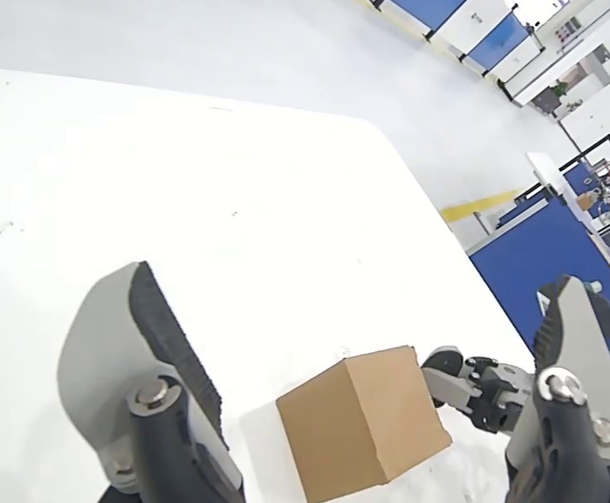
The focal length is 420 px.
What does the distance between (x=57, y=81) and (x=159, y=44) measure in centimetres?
152.1

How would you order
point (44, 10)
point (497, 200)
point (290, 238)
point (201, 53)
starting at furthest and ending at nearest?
point (497, 200) → point (201, 53) → point (44, 10) → point (290, 238)

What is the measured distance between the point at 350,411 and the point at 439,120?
12.522ft

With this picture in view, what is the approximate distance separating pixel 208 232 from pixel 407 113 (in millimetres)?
3150

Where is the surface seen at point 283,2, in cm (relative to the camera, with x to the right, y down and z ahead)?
(-13.6, -157.3, 276.2)

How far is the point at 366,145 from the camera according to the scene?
68.4cm

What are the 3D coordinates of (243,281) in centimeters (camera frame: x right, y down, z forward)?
(-5.1, 2.6, 37.2)

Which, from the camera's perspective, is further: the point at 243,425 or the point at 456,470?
the point at 456,470

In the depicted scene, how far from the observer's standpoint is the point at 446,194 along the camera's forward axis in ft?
9.25

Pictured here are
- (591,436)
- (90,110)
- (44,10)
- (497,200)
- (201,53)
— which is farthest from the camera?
(497,200)

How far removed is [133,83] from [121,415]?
162.3 centimetres

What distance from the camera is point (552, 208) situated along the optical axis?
1.04 m

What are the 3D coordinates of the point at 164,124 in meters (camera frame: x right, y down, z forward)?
(-0.128, -0.117, 0.420)

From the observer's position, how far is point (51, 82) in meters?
0.36

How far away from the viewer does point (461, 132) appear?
397.1cm

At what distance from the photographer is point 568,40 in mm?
5399

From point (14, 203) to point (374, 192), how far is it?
43.1cm

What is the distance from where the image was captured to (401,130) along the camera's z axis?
9.545 feet

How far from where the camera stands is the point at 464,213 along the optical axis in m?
2.83

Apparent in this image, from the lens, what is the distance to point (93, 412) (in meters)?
0.08

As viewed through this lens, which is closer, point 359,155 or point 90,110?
point 90,110

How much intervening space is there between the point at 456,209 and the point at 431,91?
1809mm

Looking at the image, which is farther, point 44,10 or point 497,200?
point 497,200
